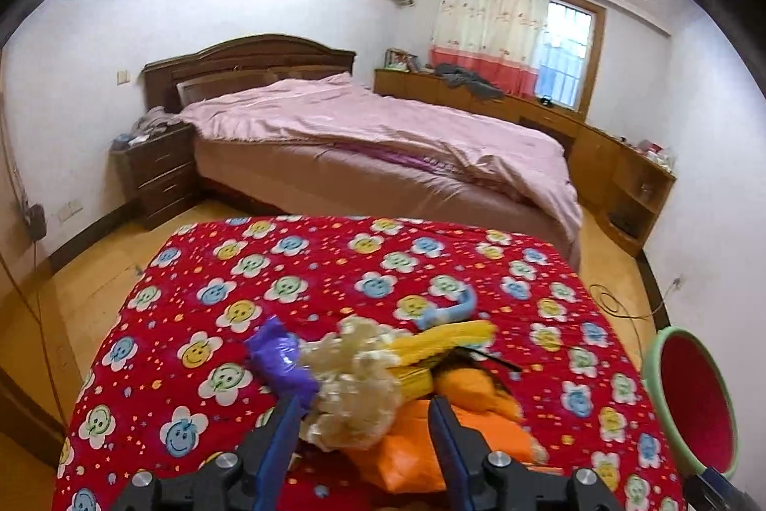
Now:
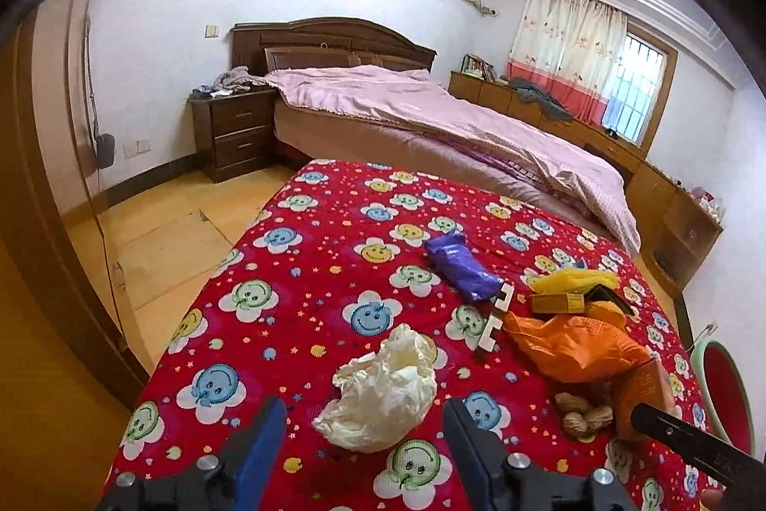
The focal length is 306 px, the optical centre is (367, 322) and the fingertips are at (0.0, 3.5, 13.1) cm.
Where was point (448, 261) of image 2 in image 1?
[254, 357]
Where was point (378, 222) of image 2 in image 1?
[209, 307]
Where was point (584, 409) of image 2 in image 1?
out of view
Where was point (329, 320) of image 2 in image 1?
[150, 442]
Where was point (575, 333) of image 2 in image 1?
[415, 430]
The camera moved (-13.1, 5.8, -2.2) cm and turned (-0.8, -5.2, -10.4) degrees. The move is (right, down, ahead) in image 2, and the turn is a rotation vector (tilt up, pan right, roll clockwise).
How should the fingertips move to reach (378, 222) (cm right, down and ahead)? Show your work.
In image 1: (209, 307)
Lens distortion: too large to triangulate
Depth by eye ≈ 29.7 cm
Right of the camera ≈ 1.0 cm
Down from the camera ≈ -10.2 cm
Offset = (right, down, depth) - fingertips = (1.0, -10.2, 29.7) - (0.0, 3.5, 13.1) = (1.0, -13.7, 16.6) cm
Between the fingers? no
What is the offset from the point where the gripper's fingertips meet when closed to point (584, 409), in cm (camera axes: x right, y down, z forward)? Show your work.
In image 1: out of view, so can't triangulate
Depth by eye ≈ 16.8 cm
Right of the camera ≈ 15.2 cm
Down from the camera ≈ 6.1 cm
Offset = (right, down, depth) - fingertips = (15.2, 6.1, 16.8) - (0.0, 3.5, 13.1) = (15.2, 2.6, 3.7) cm
Between the fingers? no
